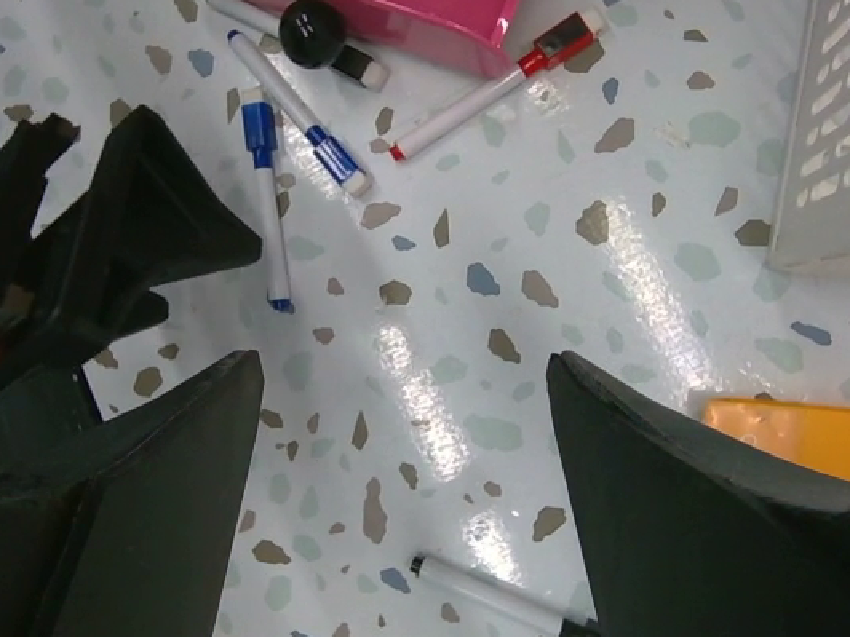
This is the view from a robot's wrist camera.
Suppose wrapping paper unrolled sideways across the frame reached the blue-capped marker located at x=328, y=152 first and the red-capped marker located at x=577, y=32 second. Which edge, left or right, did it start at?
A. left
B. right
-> A
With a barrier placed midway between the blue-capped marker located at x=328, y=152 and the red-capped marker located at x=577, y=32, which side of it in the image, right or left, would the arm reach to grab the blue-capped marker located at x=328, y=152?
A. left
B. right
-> A
